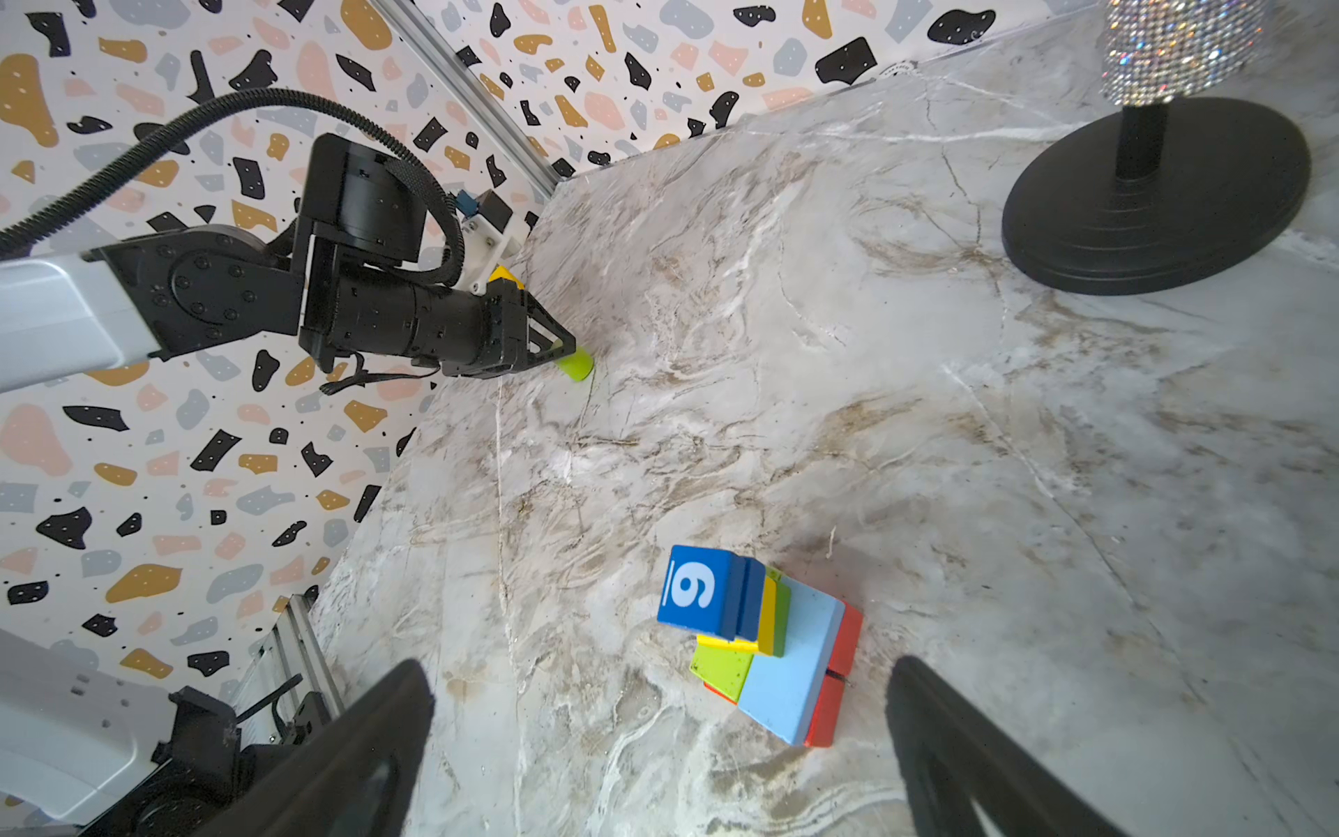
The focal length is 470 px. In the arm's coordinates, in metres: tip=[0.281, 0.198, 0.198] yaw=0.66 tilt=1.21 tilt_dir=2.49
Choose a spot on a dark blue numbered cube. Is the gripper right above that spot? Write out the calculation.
Dark blue numbered cube: pixel (704, 577)
Going straight down, the gripper lands at: (883, 750)
Error right in the image ≈ -0.027 m
Error up in the image ≈ 0.048 m
Image right, in the arm's axes = (cos(yaw), sin(yaw)) = (cos(0.66), sin(0.66)) = (0.790, 0.613)
Image up, in the arm's axes = (-sin(yaw), cos(yaw)) = (-0.613, 0.790)
Move = error right * image right + error up * image up = -0.027 * (0.790, 0.613) + 0.048 * (-0.613, 0.790) = (-0.051, 0.021) m
New position = tip + move = (0.281, 0.198) + (-0.051, 0.021) = (0.230, 0.219) m
Length of the move = sqrt((-0.051)^2 + 0.021^2) = 0.055 m
Lined up (within 0.02 m)? 0.055 >= 0.02, so no
